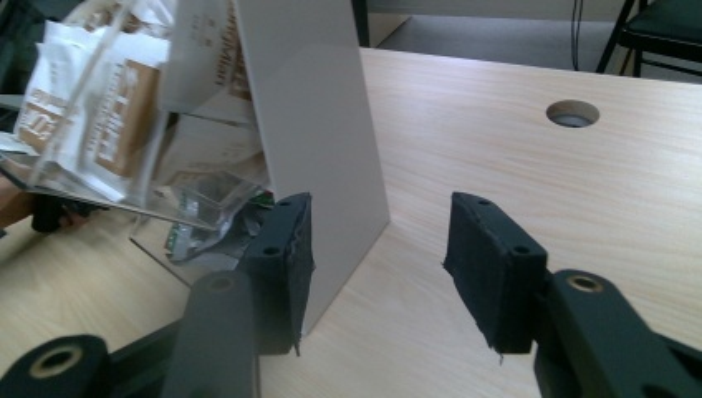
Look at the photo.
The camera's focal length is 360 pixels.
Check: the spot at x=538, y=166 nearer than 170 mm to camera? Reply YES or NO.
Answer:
NO
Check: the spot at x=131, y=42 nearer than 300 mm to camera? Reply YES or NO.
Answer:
YES
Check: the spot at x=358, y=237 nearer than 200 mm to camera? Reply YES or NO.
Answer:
NO
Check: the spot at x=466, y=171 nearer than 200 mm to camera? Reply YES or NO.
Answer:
NO
